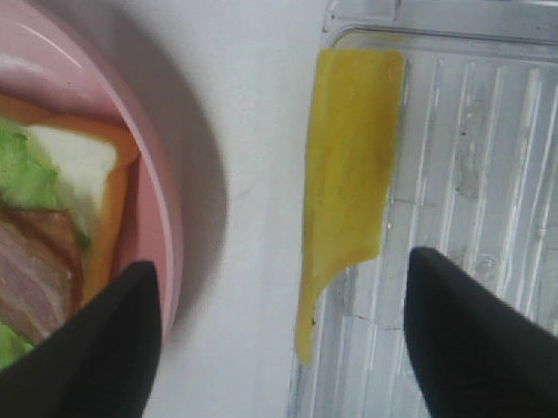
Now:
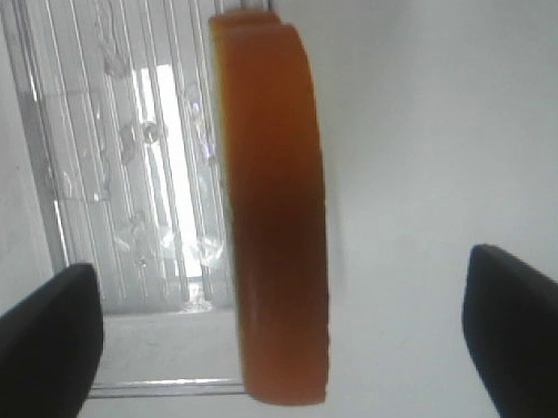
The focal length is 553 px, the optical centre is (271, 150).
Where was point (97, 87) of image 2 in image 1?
[435, 202]
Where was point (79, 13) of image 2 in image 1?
[439, 116]
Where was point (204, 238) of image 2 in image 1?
hidden
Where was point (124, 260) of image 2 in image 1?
[404, 401]
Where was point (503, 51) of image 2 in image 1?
out of view
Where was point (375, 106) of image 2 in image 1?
out of view
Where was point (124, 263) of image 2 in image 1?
[403, 404]
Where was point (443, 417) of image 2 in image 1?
out of view
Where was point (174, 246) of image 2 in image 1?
hidden
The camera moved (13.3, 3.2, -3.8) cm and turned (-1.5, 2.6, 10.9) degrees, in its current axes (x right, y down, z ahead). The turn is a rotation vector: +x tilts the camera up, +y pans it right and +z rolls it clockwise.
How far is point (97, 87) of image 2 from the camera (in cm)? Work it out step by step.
Same point in image 1: (435, 202)
Lens distortion: small
With the camera's turn undone = (435, 202) rotated by (1.5, -2.6, -10.9) degrees = (413, 158)
Shift in x = 413 - 97 = 316 px
Pixels from centre = 413 - 271 = 142 px
Depth = (focal length * move right - pixels from centre * move ahead) / shift = (553 * 13.3 - 142 * (-3.8)) / 316 = (7354.9 - (-539.6)) / 316 = 7894.5 / 316 = 25.0 cm
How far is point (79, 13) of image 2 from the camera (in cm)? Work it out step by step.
Same point in image 1: (439, 116)
Lens distortion: small
With the camera's turn undone = (439, 116) rotated by (1.5, -2.6, -10.9) degrees = (402, 74)
Shift in x = 402 - 79 = 323 px
Pixels from centre = 402 - 271 = 131 px
Depth = (focal length * move right - pixels from centre * move ahead) / shift = (553 * 13.3 - 131 * (-3.8)) / 323 = (7354.9 - (-497.8)) / 323 = 7852.7 / 323 = 24.3 cm
